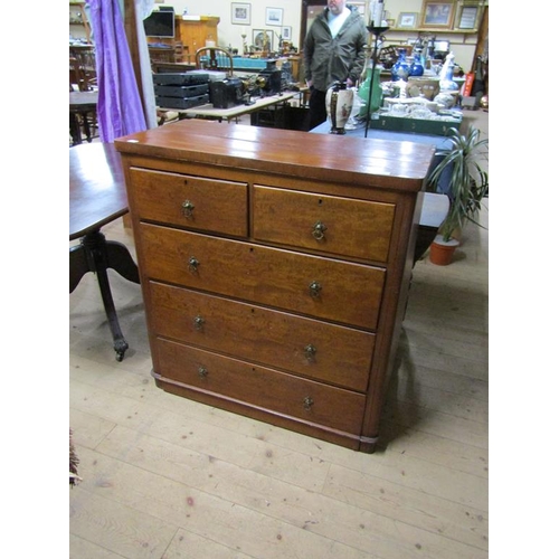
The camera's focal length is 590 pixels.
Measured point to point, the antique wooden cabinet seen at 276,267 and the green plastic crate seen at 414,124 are 1.51 m apart.
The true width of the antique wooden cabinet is 1.01 m.
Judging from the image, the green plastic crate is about 0.47 m long.
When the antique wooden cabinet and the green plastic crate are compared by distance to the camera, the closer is the antique wooden cabinet.
